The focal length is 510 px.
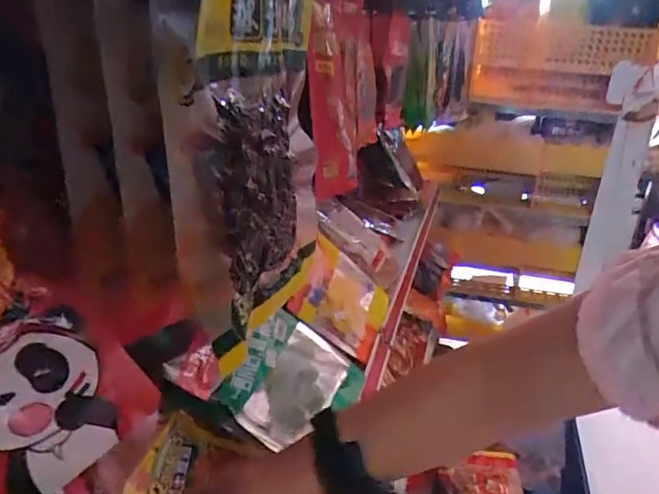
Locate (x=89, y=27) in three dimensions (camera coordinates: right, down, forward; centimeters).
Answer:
(-10.6, -9.7, 23.5)

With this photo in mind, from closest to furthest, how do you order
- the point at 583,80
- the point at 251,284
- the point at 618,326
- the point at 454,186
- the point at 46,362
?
the point at 46,362 < the point at 618,326 < the point at 251,284 < the point at 583,80 < the point at 454,186

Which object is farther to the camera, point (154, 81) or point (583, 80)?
point (583, 80)

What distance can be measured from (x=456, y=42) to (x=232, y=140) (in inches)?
50.78

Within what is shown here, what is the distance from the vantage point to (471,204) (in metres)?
1.72

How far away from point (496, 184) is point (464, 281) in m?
0.43

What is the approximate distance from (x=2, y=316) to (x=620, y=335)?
284mm

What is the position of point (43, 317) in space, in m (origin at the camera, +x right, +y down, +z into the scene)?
(-0.119, 0.030, 0.223)

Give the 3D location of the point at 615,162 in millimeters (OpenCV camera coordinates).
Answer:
(875, -259, 1483)

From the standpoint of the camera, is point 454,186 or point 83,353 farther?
point 454,186

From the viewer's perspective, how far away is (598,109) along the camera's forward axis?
5.049ft

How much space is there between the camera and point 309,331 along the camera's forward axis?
2.272 feet

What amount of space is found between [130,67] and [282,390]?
0.44 metres

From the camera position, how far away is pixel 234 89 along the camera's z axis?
10.47 inches

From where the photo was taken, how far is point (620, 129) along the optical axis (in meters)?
1.42

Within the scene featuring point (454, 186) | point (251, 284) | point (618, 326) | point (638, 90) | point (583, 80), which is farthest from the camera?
point (454, 186)

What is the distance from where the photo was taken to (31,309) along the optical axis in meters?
0.22

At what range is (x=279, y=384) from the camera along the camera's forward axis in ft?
1.99

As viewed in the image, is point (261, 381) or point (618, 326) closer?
point (618, 326)

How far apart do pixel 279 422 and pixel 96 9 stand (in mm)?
474

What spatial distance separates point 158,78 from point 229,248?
0.305ft

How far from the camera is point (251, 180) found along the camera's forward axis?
284mm

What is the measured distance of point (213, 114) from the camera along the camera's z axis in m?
0.25
